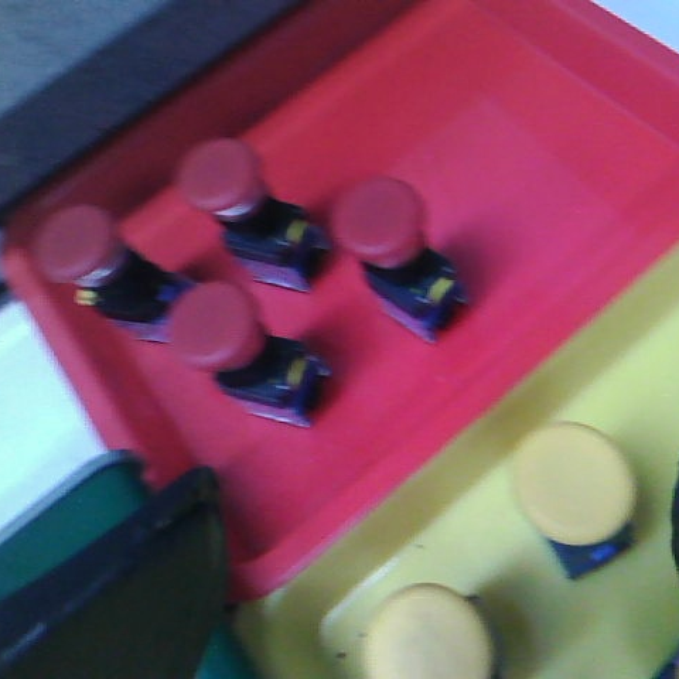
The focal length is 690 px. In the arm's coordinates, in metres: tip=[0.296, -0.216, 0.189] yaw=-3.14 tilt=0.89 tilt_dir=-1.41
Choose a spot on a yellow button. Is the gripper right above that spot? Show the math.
Yellow button: at (576, 494)
Going straight down, the gripper lands at: (549, 629)
Gap right in the picture ≈ 0.017 m
Gap up in the picture ≈ 0.030 m
Picture right, in the arm's axes = (cos(yaw), sin(yaw)) = (cos(-3.14), sin(-3.14)) = (-1.000, -0.002)
Picture up, in the arm's axes = (-sin(yaw), cos(yaw)) = (0.002, -1.000)
Move = gap right × picture right + gap up × picture up = 0.017 × (-1.000, -0.002) + 0.030 × (0.002, -1.000) = (-0.017, -0.030) m
Target = tip + move = (0.296, -0.216) + (-0.017, -0.030) = (0.279, -0.246) m
Distance to move = √((-0.017)² + (-0.030)²) = 0.034 m
Lined up (within 0.02 m)? 0.034 ≥ 0.02, so no
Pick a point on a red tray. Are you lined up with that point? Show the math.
Red tray: at (566, 147)
Going straight down, the gripper lands at: (549, 629)
Gap right in the picture ≈ 0.030 m
Gap up in the picture ≈ 0.229 m
Picture right, in the arm's axes = (cos(yaw), sin(yaw)) = (cos(-3.14), sin(-3.14)) = (-1.000, -0.002)
Picture up, in the arm's axes = (-sin(yaw), cos(yaw)) = (0.002, -1.000)
Move = gap right × picture right + gap up × picture up = 0.030 × (-1.000, -0.002) + 0.229 × (0.002, -1.000) = (-0.030, -0.229) m
Target = tip + move = (0.296, -0.216) + (-0.030, -0.229) = (0.266, -0.445) m
Distance to move = √((-0.030)² + (-0.229)²) = 0.231 m
Lined up (within 0.02 m)? 0.231 ≥ 0.02, so no
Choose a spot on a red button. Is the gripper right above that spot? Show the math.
Red button: at (378, 218)
Going straight down, the gripper lands at: (549, 629)
Gap right in the picture ≈ -0.047 m
Gap up in the picture ≈ 0.140 m
Picture right, in the arm's axes = (cos(yaw), sin(yaw)) = (cos(-3.14), sin(-3.14)) = (-1.000, -0.002)
Picture up, in the arm's axes = (-sin(yaw), cos(yaw)) = (0.002, -1.000)
Move = gap right × picture right + gap up × picture up = -0.047 × (-1.000, -0.002) + 0.140 × (0.002, -1.000) = (0.047, -0.140) m
Target = tip + move = (0.296, -0.216) + (0.047, -0.140) = (0.343, -0.356) m
Distance to move = √(0.047² + (-0.140)²) = 0.148 m
Lined up (within 0.02 m)? 0.148 ≥ 0.02, so no
